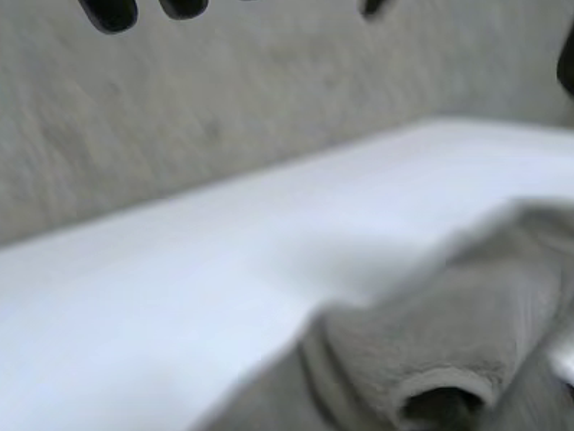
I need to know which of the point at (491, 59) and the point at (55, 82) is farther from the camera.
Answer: point at (491, 59)
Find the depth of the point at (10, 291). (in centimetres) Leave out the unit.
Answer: 54.6
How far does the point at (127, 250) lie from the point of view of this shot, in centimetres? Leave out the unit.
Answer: 60.1
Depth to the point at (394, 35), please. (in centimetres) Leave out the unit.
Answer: 89.8
